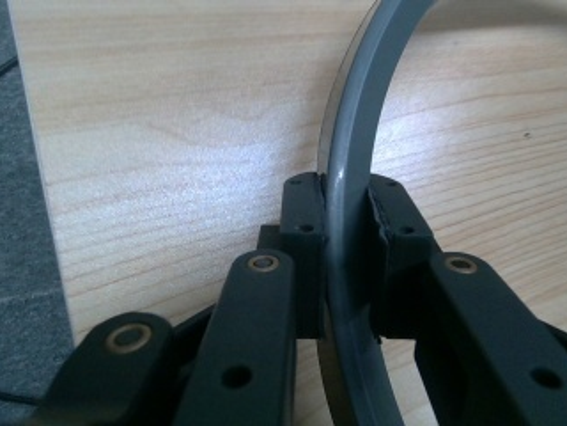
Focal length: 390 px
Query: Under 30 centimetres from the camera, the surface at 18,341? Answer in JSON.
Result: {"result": false}
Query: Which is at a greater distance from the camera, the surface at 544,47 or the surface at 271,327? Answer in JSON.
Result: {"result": "surface at 544,47"}
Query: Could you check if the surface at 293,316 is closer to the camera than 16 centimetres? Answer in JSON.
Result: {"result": true}
